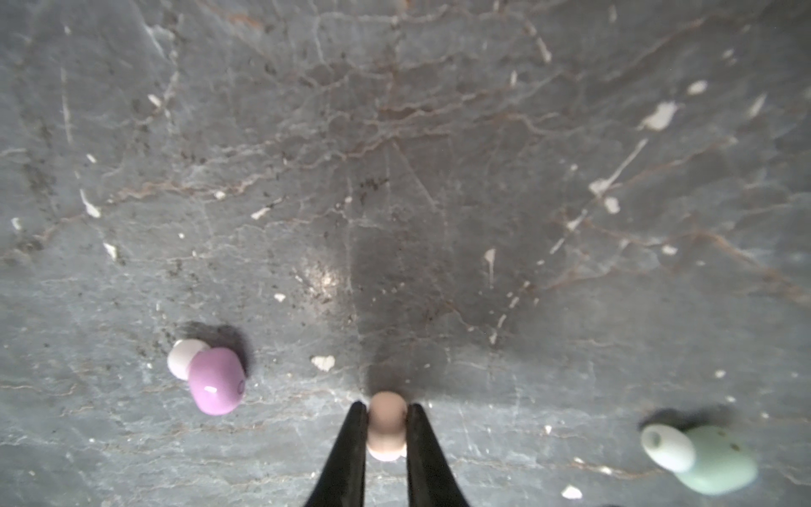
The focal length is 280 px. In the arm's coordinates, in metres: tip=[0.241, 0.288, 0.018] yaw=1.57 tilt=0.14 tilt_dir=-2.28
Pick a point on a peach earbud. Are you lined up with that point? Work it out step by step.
Peach earbud: pixel (385, 410)
Going straight down, the gripper lands at: (386, 409)
Gap right in the picture: about 0.000 m
Gap up in the picture: about -0.001 m
Picture right, in the arm's axes = (cos(yaw), sin(yaw)) = (cos(1.57), sin(1.57)) = (0.001, 1.000)
Picture up, in the arm's axes = (-sin(yaw), cos(yaw)) = (-1.000, 0.001)
Move = gap right * picture right + gap up * picture up = 0.000 * (0.001, 1.000) + (-0.001) * (-1.000, 0.001) = (0.001, 0.000) m
New position = tip + move = (0.241, 0.288) + (0.001, 0.000) = (0.242, 0.288) m
Length of the move = sqrt(0.001^2 + 0.000^2) = 0.001 m
Lined up (within 0.02 m)? 0.001 < 0.02, so yes
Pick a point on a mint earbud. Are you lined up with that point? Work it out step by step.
Mint earbud: pixel (706, 461)
Going straight down, the gripper lands at: (386, 409)
Gap right in the picture: about 0.101 m
Gap up in the picture: about -0.007 m
Picture right, in the arm's axes = (cos(yaw), sin(yaw)) = (cos(1.57), sin(1.57)) = (0.001, 1.000)
Picture up, in the arm's axes = (-sin(yaw), cos(yaw)) = (-1.000, 0.001)
Move = gap right * picture right + gap up * picture up = 0.101 * (0.001, 1.000) + (-0.007) * (-1.000, 0.001) = (0.007, 0.101) m
New position = tip + move = (0.241, 0.288) + (0.007, 0.101) = (0.248, 0.389) m
Length of the move = sqrt(0.007^2 + 0.101^2) = 0.101 m
Lined up (within 0.02 m)? 0.101 >= 0.02, so no
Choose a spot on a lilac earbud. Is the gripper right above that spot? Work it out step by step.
Lilac earbud: pixel (214, 381)
Going straight down, the gripper lands at: (386, 409)
Gap right in the picture: about -0.054 m
Gap up in the picture: about 0.013 m
Picture right, in the arm's axes = (cos(yaw), sin(yaw)) = (cos(1.57), sin(1.57)) = (0.001, 1.000)
Picture up, in the arm's axes = (-sin(yaw), cos(yaw)) = (-1.000, 0.001)
Move = gap right * picture right + gap up * picture up = -0.054 * (0.001, 1.000) + 0.013 * (-1.000, 0.001) = (-0.013, -0.054) m
New position = tip + move = (0.241, 0.288) + (-0.013, -0.054) = (0.228, 0.234) m
Length of the move = sqrt((-0.013)^2 + (-0.054)^2) = 0.056 m
Lined up (within 0.02 m)? 0.056 >= 0.02, so no
